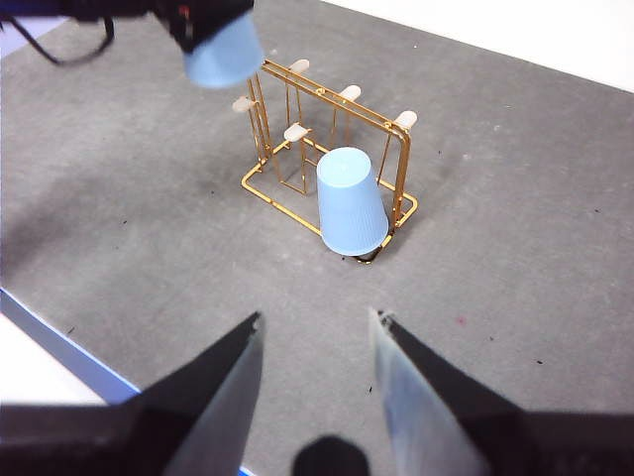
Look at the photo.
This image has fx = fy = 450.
1. Does the blue ribbed cup seen at (353, 220) fit in 9.4 cm of space side to side?
1. No 2. Yes
2
2. What is the true length of the blue ribbed cup seen at (353, 220), not its size in pixels?
1. 12 cm 2. 7 cm 3. 21 cm
1
